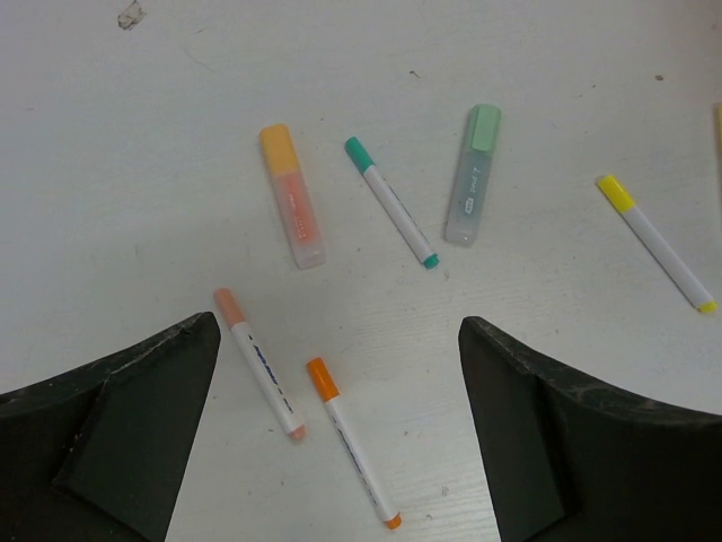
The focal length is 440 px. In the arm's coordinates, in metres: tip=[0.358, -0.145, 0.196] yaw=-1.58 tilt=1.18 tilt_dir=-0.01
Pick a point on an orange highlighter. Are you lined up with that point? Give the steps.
Orange highlighter: at (282, 160)
Spot straight below the gripper: (347, 370)
Offset right in the picture ~ -0.052 m
Offset up in the picture ~ 0.158 m
Picture right, in the arm's axes = (cos(yaw), sin(yaw)) = (cos(-1.58), sin(-1.58)) = (-0.009, -1.000)
Picture up, in the arm's axes = (-sin(yaw), cos(yaw)) = (1.000, -0.009)
Move = offset right * picture right + offset up * picture up = -0.052 * (-0.009, -1.000) + 0.158 * (1.000, -0.009) = (0.158, 0.051) m
Goal = tip + move = (0.358, -0.145) + (0.158, 0.051) = (0.516, -0.094) m
Length of the move = sqrt(0.158**2 + 0.051**2) = 0.166 m
Lined up (within 0.02 m)? 0.166 >= 0.02, so no
